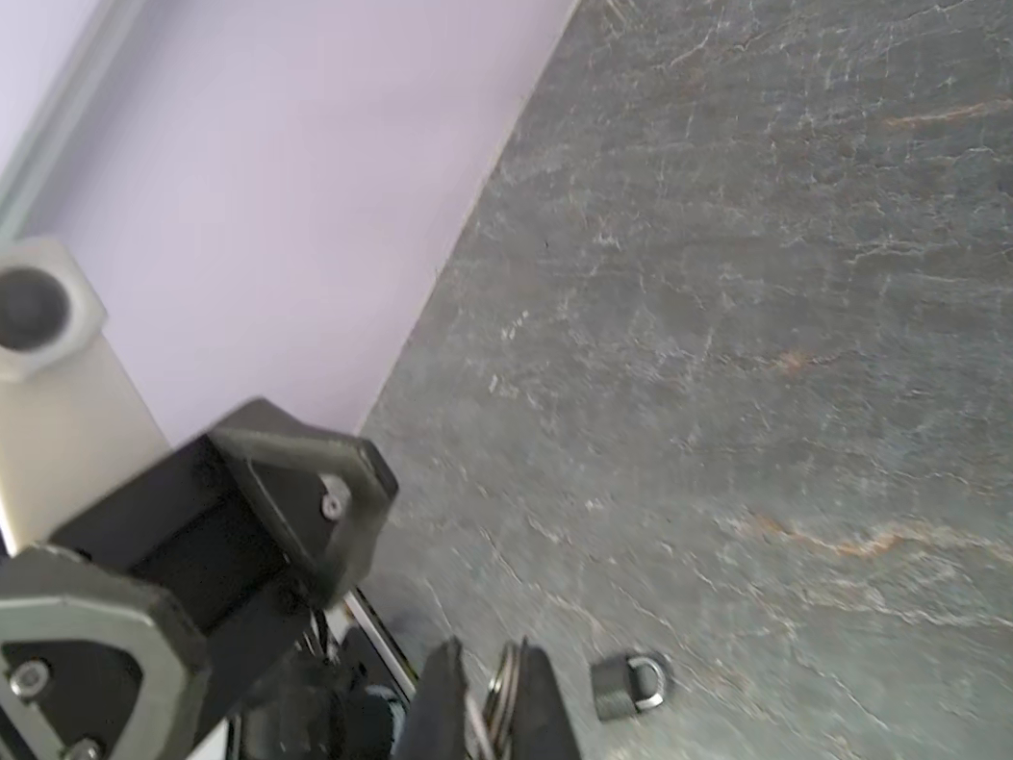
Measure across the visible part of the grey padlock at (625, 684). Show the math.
Actual size ≈ 4.9 cm
Edges: (593, 692), (667, 676)
Apparent size = sqrt((667 - 593)^2 + (692 - 676)^2) = 76 px
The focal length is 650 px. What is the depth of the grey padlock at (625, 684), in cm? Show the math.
Depth = focal length * actual size / apparent size = 650 * 4.9 / 76 = 41.9 cm
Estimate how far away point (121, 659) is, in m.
0.157
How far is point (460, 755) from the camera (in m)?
0.072
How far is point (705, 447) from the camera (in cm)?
44.5
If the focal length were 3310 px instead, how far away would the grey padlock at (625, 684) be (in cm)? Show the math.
Depth = focal length * actual size / apparent size = 3310 * 4.9 / 76 = 213.4 cm
